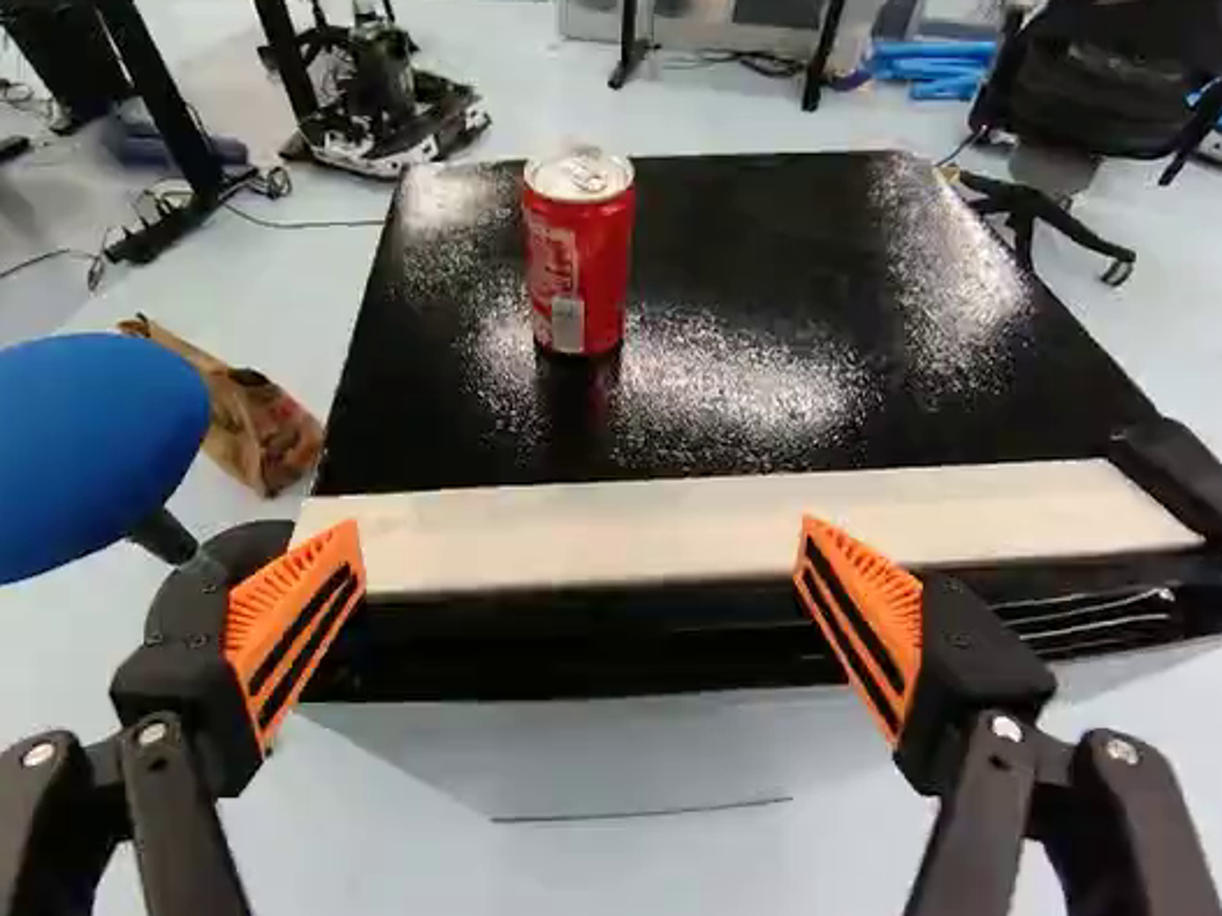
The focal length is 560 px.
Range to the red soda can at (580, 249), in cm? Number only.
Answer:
27.7
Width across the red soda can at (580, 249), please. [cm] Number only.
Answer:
5.6
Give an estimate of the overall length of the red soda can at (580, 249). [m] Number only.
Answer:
0.110
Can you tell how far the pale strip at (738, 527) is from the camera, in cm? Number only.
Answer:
26.0
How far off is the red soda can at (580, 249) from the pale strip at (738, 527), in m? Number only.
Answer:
0.155
